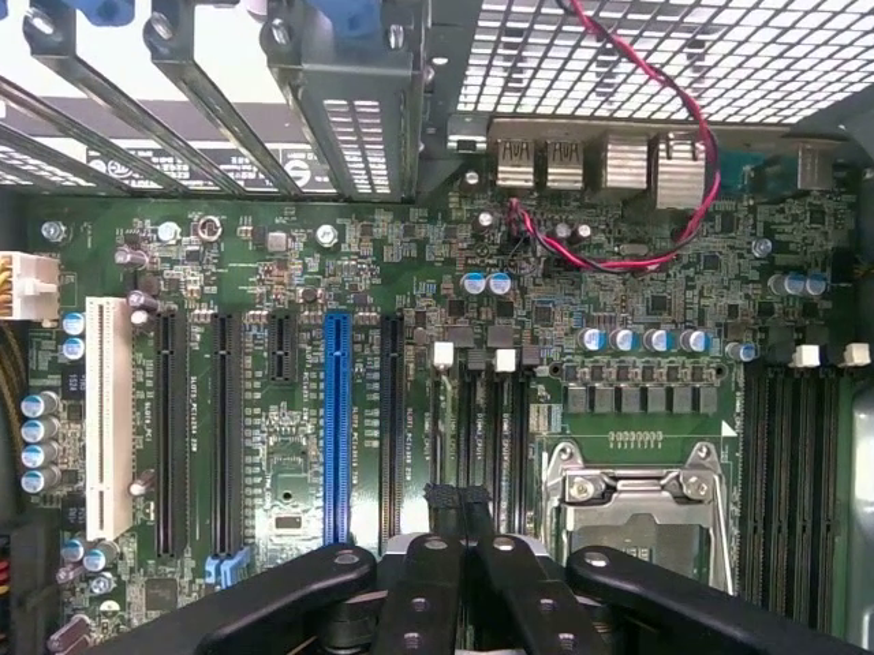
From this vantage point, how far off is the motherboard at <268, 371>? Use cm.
19.6
